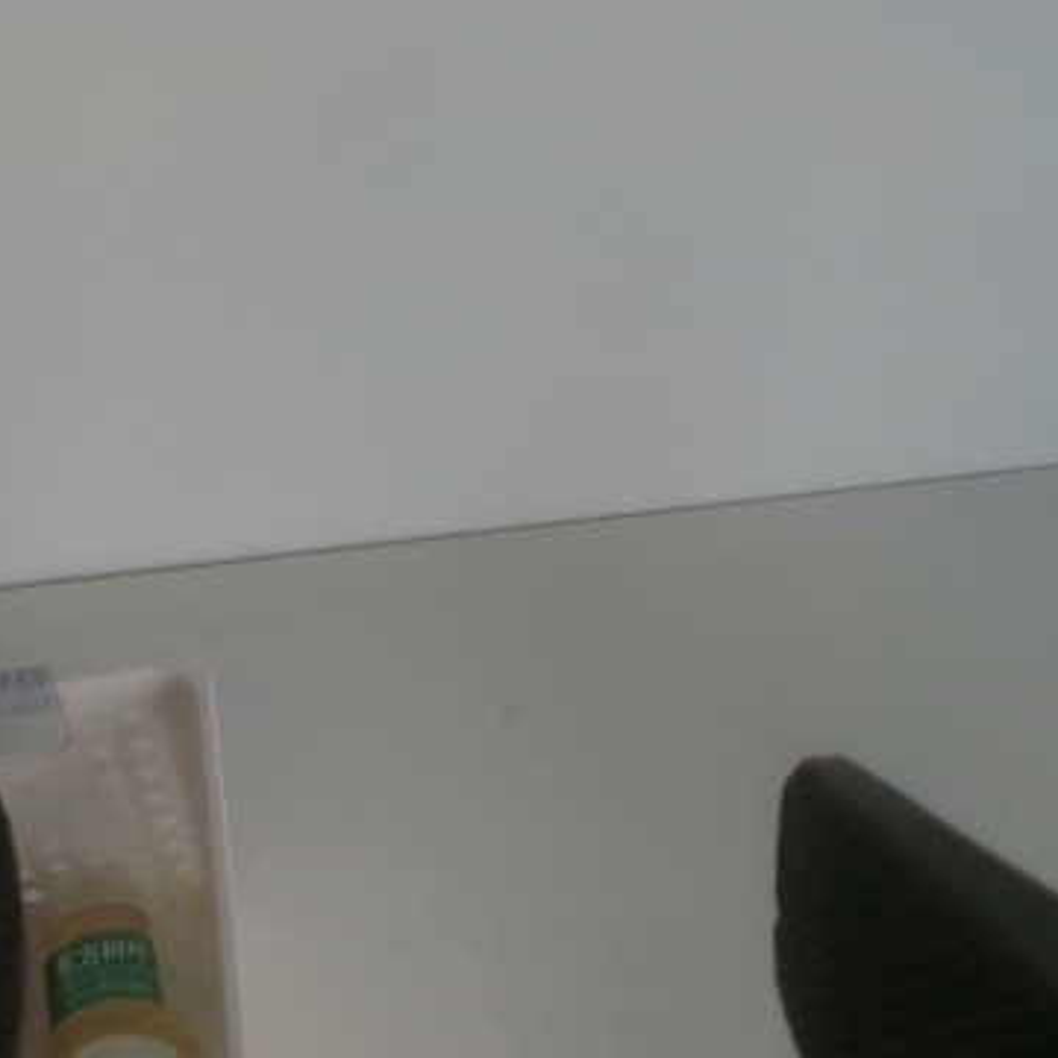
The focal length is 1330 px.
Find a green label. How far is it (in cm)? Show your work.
Pixel: (101, 971)
Endpoints: (49, 984), (155, 960)
Apparent span = √((155 - 49)² + (984 - 960)²) = 109 px
True span ≈ 3.9 cm
Distance = focal length · true span / apparent span = 1330 · 3.9 / 109 = 47.6 cm
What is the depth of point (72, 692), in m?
0.47
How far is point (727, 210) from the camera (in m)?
0.57
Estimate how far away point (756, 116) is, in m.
0.54
